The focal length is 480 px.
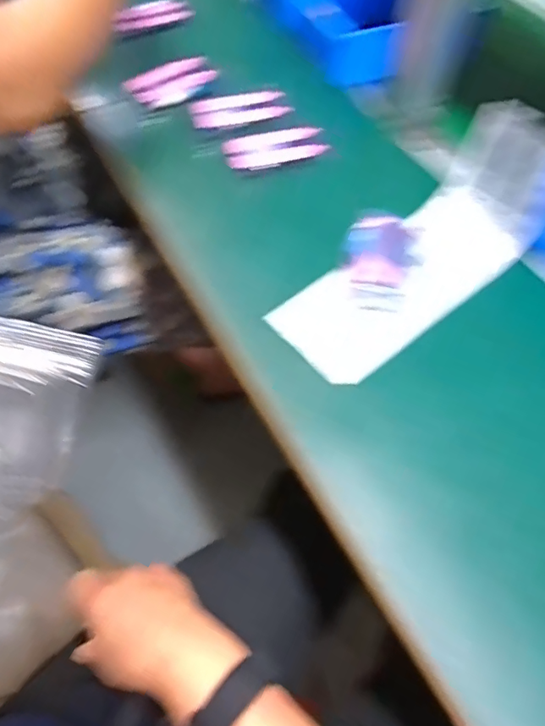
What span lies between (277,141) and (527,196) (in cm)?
25.6

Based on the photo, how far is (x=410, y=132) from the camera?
527mm

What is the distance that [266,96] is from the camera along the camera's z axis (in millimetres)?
552

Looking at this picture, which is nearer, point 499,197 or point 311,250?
point 499,197

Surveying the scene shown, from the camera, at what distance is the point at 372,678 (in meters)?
0.47

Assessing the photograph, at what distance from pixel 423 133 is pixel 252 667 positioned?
52.9 centimetres

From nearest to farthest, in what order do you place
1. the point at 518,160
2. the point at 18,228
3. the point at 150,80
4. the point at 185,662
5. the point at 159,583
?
the point at 185,662, the point at 159,583, the point at 518,160, the point at 150,80, the point at 18,228

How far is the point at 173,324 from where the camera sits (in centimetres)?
76.5

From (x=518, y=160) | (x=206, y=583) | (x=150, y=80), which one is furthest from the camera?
(x=150, y=80)

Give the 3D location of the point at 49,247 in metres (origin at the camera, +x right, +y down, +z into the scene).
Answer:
(-0.300, -0.155, 0.647)

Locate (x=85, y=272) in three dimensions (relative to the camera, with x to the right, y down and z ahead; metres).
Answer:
(-0.258, -0.125, 0.666)

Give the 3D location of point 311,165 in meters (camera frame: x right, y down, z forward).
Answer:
(0.049, -0.254, 0.618)

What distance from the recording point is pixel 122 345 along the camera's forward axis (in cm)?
74.3

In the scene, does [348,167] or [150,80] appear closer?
[150,80]

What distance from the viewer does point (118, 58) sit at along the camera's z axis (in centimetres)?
61.4

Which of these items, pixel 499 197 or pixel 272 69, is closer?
pixel 499 197

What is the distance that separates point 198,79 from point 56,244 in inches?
11.12

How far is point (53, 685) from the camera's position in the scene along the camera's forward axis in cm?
41.5

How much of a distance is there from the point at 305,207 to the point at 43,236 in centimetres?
35.7

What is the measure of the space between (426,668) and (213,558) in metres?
0.26

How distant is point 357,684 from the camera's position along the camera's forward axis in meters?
0.47

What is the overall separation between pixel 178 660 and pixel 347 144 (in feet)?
1.94

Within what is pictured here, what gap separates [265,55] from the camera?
664 mm
